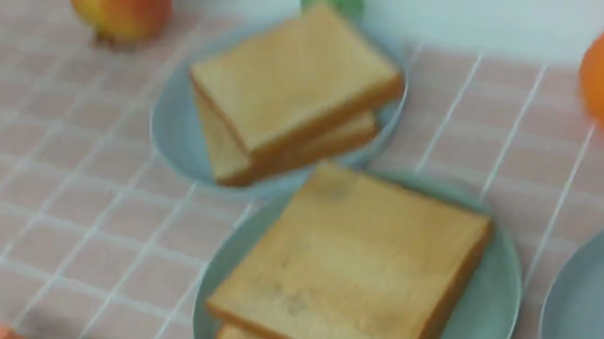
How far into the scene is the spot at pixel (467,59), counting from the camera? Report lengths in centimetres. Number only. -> 60.3
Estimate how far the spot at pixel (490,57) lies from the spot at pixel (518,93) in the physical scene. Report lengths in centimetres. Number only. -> 4.6
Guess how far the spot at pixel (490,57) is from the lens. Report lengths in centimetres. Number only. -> 59.8
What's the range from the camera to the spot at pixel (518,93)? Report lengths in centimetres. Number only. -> 56.5
